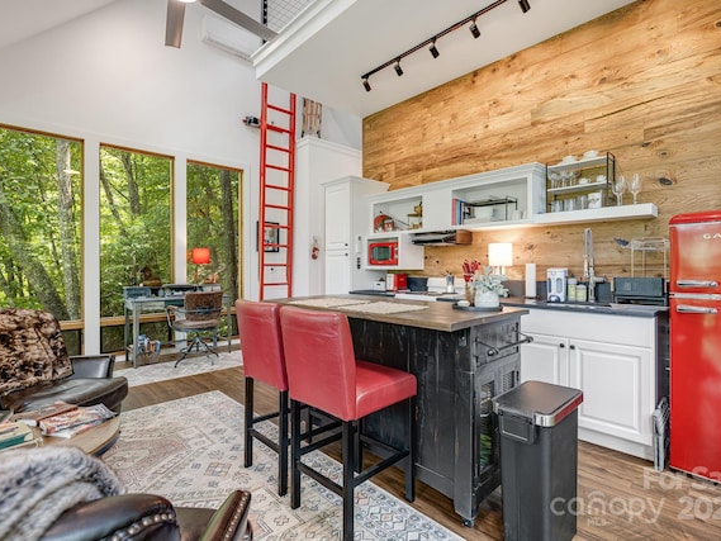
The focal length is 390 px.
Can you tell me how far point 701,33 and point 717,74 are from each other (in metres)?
0.33

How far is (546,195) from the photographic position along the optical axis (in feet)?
11.3

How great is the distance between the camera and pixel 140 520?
1.82ft

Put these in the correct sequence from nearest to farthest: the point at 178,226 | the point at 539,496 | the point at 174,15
the point at 539,496
the point at 174,15
the point at 178,226

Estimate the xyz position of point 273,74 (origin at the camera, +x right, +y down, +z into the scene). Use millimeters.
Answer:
(-928, -2093, 4166)

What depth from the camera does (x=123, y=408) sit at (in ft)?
11.0

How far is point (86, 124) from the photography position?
4.66 meters

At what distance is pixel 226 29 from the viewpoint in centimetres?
546

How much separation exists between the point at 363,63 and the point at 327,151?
7.24ft

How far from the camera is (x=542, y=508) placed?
1511 millimetres

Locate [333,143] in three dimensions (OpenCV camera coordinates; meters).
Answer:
(-0.41, -2.00, 6.14)

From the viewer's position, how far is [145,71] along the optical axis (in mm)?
5003

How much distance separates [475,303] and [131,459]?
7.52 ft

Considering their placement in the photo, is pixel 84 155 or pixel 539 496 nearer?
pixel 539 496

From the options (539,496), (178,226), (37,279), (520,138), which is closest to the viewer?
(539,496)

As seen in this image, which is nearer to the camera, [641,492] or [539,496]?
[539,496]

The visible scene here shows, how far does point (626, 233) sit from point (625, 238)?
4 cm

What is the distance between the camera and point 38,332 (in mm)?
2642

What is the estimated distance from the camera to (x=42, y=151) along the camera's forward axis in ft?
14.8

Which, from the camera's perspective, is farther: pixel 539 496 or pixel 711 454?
pixel 711 454

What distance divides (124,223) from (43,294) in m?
1.18

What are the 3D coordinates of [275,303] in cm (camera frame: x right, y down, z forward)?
(-49, 19, 225)

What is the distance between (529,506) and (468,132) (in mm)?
3596
